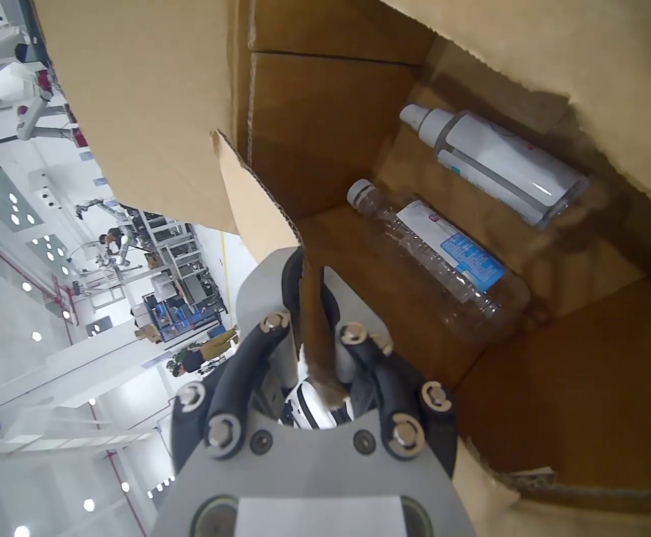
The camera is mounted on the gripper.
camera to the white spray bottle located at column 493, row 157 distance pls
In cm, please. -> 15.6 centimeters.
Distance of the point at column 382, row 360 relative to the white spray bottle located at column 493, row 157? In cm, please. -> 16.1 centimeters.
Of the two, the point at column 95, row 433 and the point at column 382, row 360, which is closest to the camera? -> The point at column 382, row 360.
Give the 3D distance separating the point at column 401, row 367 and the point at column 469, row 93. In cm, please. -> 21.2 centimeters.
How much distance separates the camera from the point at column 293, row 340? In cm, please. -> 9.1 centimeters.
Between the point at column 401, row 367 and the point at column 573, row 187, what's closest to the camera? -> The point at column 401, row 367.
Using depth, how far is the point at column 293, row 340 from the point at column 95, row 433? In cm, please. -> 657.1 centimeters.
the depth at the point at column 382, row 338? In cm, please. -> 8.8 centimeters.
